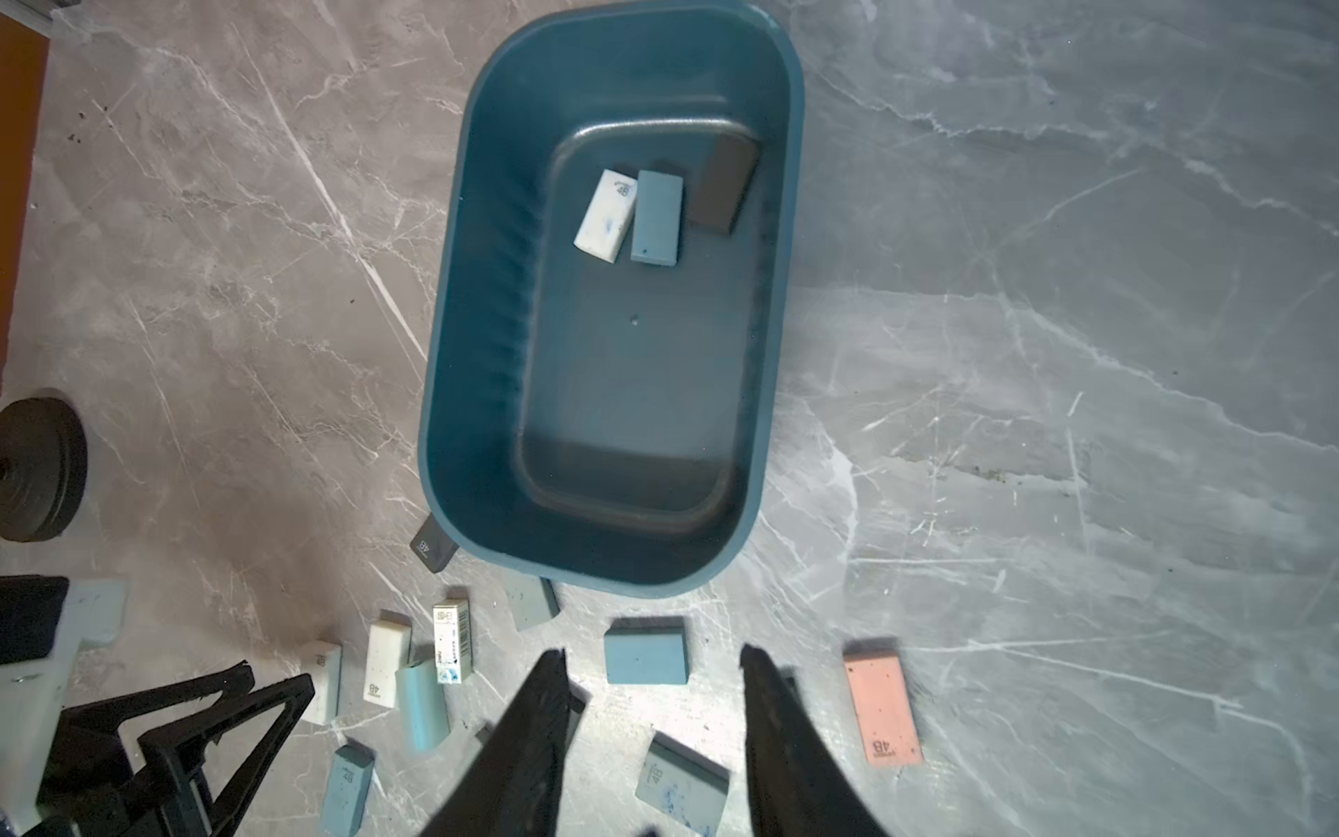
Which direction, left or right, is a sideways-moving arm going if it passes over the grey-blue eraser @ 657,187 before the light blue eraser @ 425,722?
left
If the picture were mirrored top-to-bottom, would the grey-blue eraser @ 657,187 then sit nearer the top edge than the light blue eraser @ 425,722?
no
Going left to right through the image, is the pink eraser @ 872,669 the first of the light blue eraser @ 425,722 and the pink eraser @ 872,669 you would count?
no
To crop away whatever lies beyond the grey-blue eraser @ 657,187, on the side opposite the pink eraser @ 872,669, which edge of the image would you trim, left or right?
left
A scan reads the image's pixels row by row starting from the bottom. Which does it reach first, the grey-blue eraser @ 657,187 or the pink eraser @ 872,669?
the pink eraser
